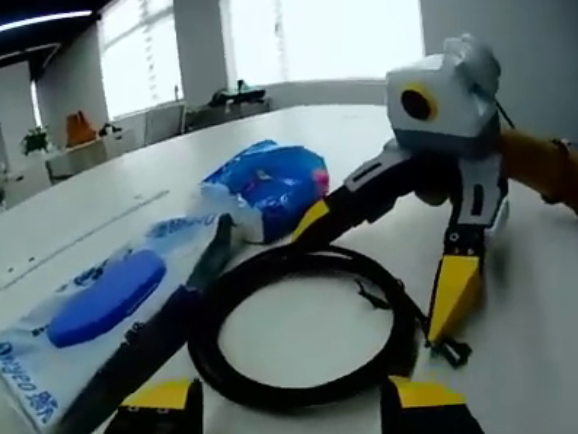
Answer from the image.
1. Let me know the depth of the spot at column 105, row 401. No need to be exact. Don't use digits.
Twelve centimetres.
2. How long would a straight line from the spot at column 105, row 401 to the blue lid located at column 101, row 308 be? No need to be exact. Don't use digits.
Six centimetres.
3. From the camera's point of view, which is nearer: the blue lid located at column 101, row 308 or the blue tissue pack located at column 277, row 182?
The blue lid.
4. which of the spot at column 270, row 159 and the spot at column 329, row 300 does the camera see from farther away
The spot at column 270, row 159.
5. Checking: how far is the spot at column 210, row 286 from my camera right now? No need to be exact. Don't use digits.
Twenty centimetres.
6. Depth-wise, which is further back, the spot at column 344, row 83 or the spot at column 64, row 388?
The spot at column 344, row 83.
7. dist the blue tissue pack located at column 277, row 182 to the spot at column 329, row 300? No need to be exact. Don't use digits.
Fourteen centimetres.
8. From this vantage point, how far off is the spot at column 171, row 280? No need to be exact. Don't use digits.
Nineteen centimetres.
